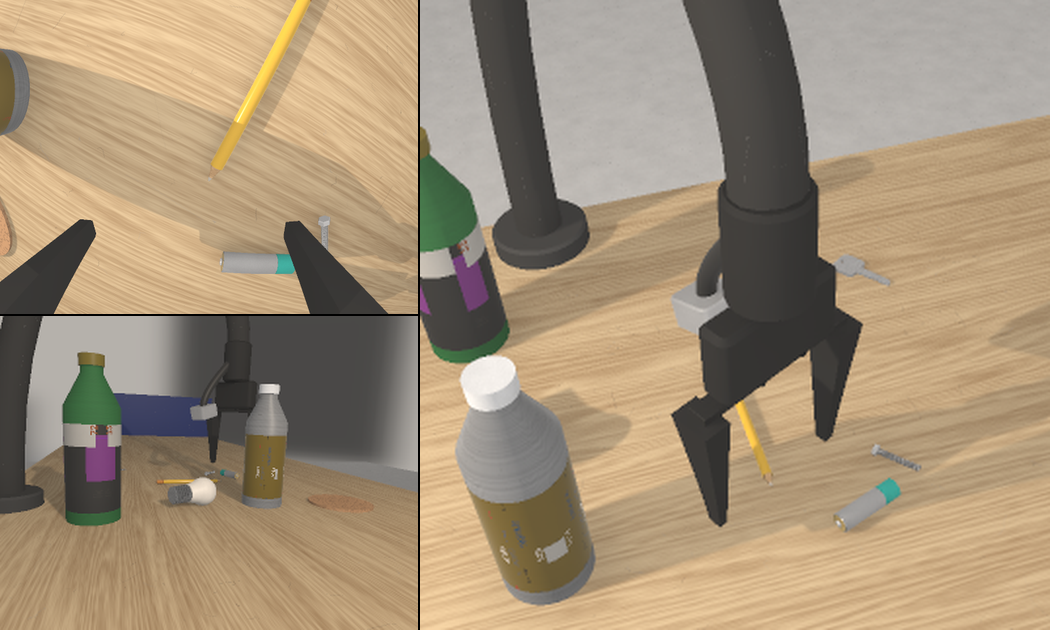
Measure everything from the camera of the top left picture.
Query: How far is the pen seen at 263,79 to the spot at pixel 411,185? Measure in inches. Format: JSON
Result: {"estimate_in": 6}
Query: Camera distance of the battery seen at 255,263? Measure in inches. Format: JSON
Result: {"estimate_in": 5}
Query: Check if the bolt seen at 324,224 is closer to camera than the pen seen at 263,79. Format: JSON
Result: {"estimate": false}
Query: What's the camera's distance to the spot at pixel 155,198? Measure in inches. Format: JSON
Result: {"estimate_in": 5}
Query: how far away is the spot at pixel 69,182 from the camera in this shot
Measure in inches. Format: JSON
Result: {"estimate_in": 5}
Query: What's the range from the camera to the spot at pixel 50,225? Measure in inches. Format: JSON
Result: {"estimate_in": 6}
